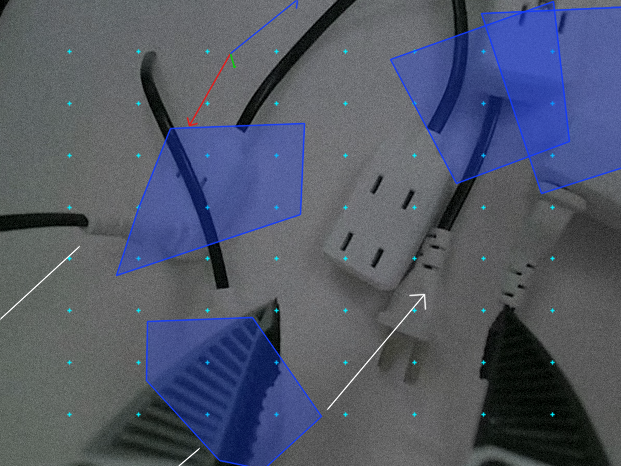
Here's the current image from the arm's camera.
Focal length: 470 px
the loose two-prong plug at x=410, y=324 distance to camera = 153 mm
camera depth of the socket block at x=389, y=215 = 153 mm
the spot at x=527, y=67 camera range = 141 mm
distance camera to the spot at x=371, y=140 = 173 mm
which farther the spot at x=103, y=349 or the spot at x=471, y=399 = the spot at x=103, y=349
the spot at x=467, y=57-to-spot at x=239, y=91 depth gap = 39 mm
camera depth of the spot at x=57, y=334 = 199 mm
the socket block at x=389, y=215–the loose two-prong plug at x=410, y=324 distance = 36 mm
